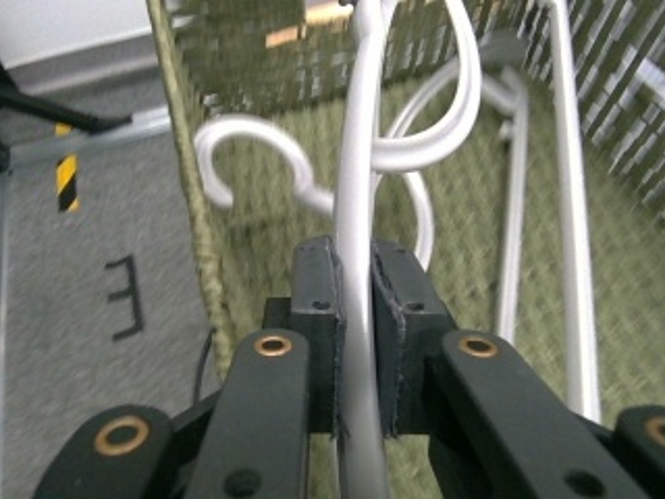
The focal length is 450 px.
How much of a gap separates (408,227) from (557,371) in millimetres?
115

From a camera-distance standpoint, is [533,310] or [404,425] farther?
[533,310]

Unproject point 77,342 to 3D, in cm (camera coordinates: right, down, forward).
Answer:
(-54.5, 19.8, 92.8)

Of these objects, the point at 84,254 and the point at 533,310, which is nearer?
the point at 533,310

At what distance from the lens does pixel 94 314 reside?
3.141ft

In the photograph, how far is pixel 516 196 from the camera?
29.2 cm

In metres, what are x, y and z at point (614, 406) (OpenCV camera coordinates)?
(0.141, 0.079, 0.235)

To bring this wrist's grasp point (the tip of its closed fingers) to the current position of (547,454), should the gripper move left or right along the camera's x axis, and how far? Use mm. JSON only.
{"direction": "right", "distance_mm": 22}

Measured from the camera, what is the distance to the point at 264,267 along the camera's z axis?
28.0cm

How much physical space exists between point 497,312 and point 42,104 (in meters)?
1.26

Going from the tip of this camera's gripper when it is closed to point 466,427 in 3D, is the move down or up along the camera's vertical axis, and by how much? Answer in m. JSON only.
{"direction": "down", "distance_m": 0.017}

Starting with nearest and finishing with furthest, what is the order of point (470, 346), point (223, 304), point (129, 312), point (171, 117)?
point (470, 346) < point (223, 304) < point (171, 117) < point (129, 312)

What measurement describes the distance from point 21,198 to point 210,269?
125.5 cm

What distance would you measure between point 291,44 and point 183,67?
0.250ft

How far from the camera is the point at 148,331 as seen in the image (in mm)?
937

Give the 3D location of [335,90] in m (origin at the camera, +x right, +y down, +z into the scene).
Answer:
(0.002, -0.120, 0.341)

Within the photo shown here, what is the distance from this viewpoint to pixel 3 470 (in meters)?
0.80

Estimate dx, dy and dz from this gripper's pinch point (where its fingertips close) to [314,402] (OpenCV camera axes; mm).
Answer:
(-5, 20, -34)

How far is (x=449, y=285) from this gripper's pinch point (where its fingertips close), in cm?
17.1

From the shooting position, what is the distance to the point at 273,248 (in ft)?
0.94

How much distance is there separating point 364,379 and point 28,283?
1.16m

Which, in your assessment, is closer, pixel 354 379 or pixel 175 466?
pixel 175 466

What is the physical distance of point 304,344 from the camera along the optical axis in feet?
0.24

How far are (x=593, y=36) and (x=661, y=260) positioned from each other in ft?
0.47

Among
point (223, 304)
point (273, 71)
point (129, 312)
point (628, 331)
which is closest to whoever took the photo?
point (223, 304)

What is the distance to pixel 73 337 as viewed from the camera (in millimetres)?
931

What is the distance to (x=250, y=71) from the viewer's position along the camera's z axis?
12.17 inches
